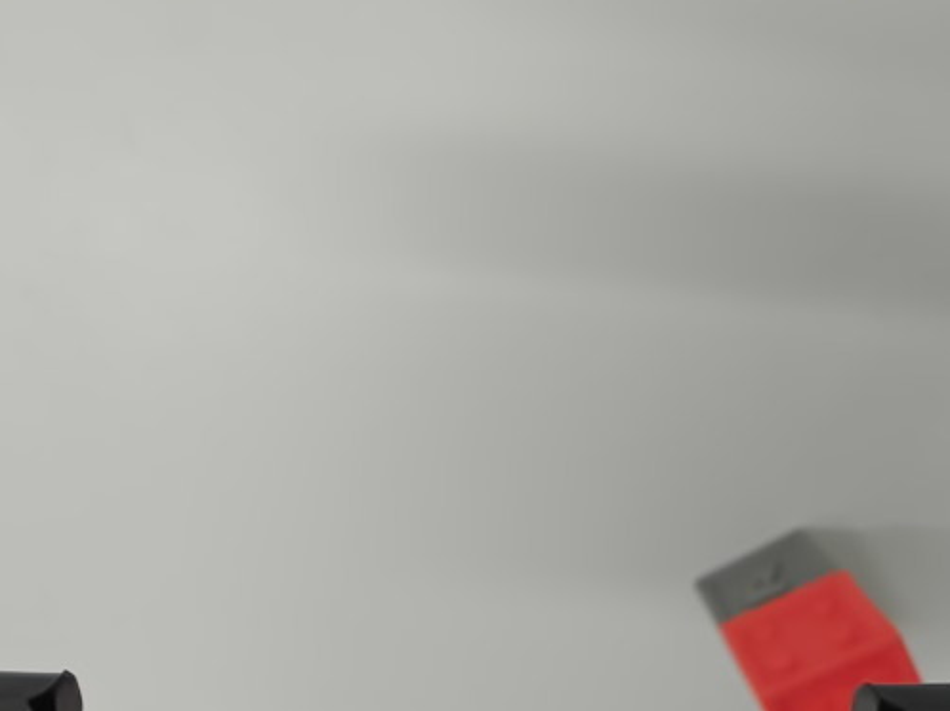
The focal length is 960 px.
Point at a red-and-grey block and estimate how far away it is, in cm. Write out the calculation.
Pixel: (807, 637)
Endpoints: (755, 696), (891, 623)
Apparent span = √((891 − 755)² + (696 − 623)²) = 154 px
Real span ≈ 5.5 cm
Depth = focal length × real span ÷ apparent span = 960 × 5.5 ÷ 154 = 34.3 cm
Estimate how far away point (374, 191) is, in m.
0.401
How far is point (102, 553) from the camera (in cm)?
44.6
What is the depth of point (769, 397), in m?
0.425
